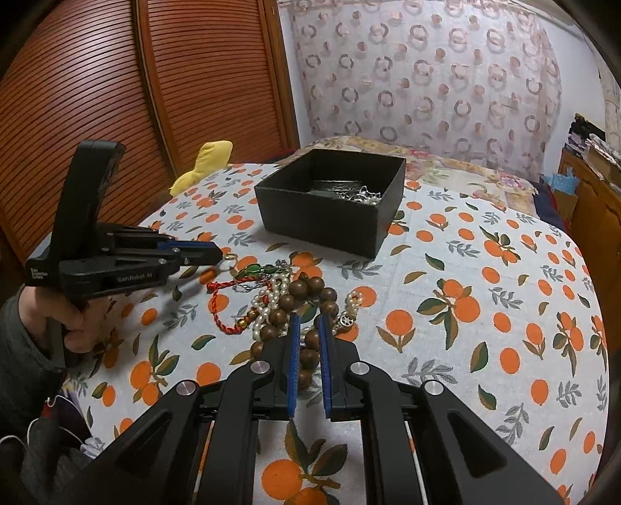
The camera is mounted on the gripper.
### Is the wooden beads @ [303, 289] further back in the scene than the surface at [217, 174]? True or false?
false

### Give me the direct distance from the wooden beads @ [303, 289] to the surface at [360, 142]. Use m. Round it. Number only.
1.35

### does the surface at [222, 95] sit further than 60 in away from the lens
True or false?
false

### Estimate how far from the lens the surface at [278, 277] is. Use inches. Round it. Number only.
8

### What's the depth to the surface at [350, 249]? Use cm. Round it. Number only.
22

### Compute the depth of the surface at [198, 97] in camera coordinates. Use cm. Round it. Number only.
72

